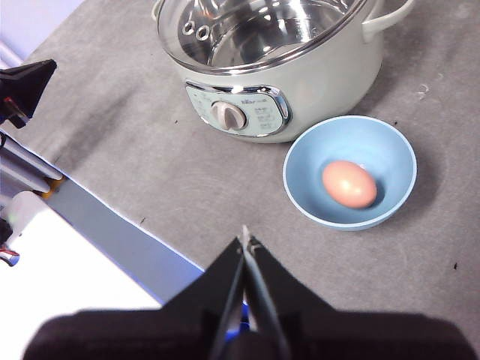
**If you sort the egg at (349, 183) and the lid at (214, 37) by negative x ascending, which is at index 0, the egg at (349, 183) or the lid at (214, 37)?**
the egg

**For someone facing the lens head-on, which arm, right or left, would have to reach across their body to touch the egg at (349, 183)?**
right

